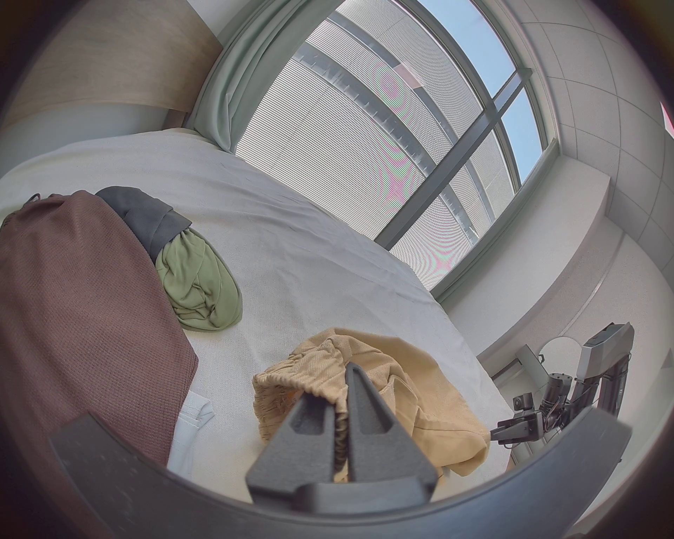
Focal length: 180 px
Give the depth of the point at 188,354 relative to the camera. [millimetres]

About 133 millimetres.

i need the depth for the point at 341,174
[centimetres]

Its depth is about 113.5 centimetres.

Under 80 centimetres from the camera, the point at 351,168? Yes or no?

no

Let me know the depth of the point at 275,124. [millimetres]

It's 822 millimetres away.

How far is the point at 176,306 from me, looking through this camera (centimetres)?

The point at 176,306 sits about 15.3 centimetres away.

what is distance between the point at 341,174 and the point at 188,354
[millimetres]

About 1246 millimetres, straight-line.

